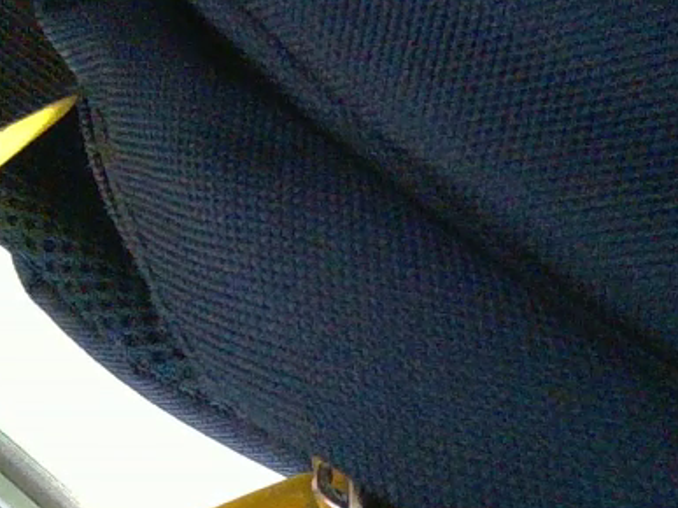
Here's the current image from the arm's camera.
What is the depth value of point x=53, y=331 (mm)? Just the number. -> 230
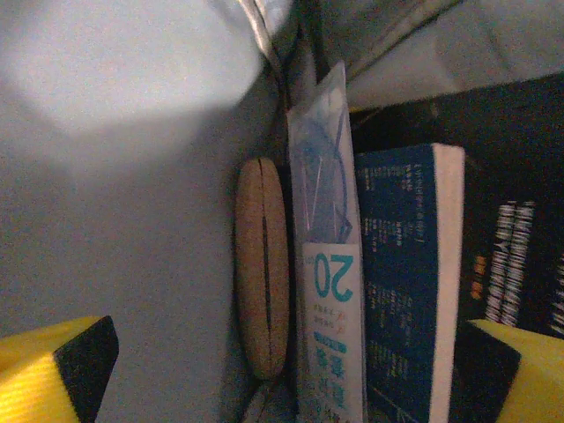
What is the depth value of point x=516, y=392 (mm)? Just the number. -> 71
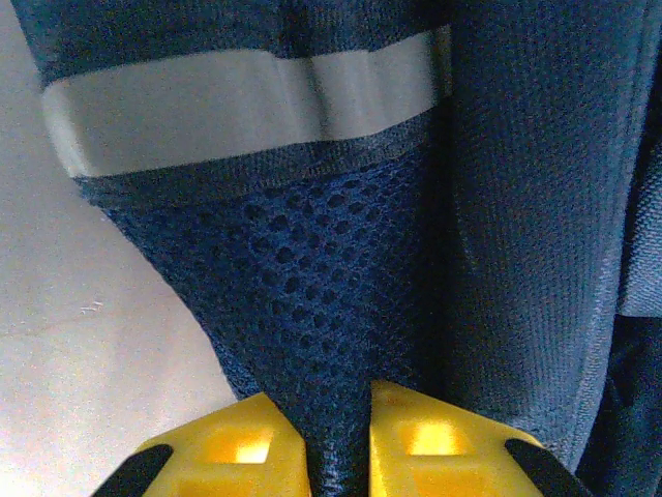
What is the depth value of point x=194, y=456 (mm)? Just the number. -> 62
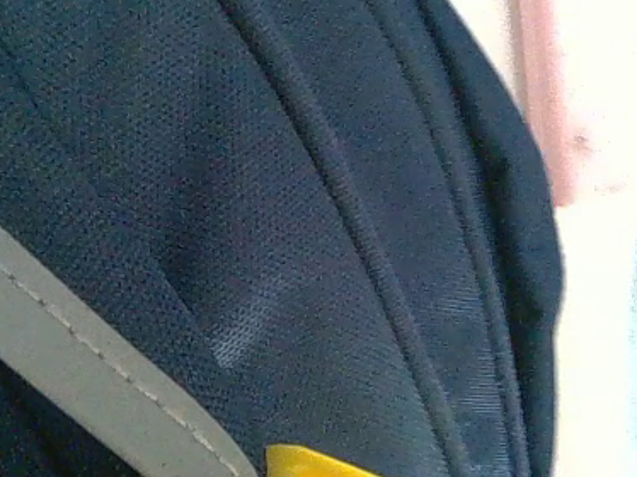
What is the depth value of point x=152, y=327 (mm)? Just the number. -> 74
